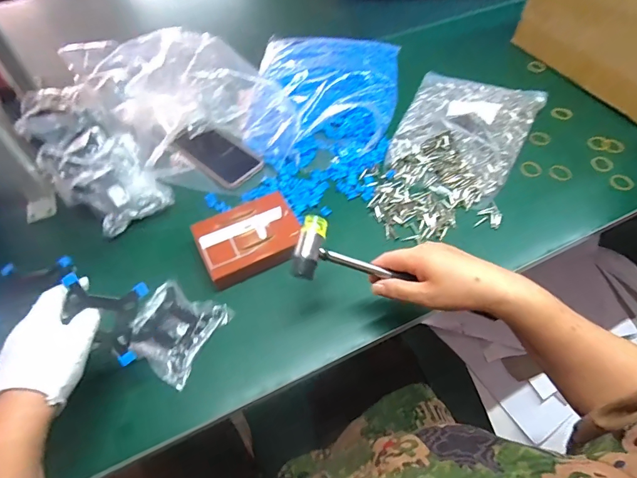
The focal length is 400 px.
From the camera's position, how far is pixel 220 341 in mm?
491

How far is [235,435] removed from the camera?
2.183 feet

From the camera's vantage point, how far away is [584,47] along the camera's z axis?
76.9 cm

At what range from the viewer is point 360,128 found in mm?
711

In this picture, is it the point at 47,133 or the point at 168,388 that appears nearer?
the point at 168,388

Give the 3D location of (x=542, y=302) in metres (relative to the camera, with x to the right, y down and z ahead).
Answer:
(0.217, 0.062, 0.381)

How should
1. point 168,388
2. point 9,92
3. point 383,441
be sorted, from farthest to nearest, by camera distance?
point 9,92
point 168,388
point 383,441

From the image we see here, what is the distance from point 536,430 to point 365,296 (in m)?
0.648

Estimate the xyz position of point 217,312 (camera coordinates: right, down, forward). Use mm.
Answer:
(-130, 95, 505)

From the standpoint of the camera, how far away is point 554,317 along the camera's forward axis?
0.379m

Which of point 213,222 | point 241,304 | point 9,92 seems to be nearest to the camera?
point 241,304

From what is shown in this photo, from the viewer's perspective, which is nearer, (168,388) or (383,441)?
(383,441)

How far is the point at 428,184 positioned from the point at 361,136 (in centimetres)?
15.1

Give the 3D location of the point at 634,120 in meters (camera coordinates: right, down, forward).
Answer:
(0.588, -0.220, 0.735)

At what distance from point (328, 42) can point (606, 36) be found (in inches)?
20.26

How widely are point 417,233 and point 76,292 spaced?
437 millimetres

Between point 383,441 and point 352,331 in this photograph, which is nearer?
point 383,441

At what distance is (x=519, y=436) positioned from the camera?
2.864ft

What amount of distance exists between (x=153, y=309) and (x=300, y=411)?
1.084 ft

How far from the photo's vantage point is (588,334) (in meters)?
0.379

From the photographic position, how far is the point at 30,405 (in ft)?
1.092

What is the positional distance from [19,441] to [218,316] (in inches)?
8.88

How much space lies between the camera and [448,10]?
113.5cm
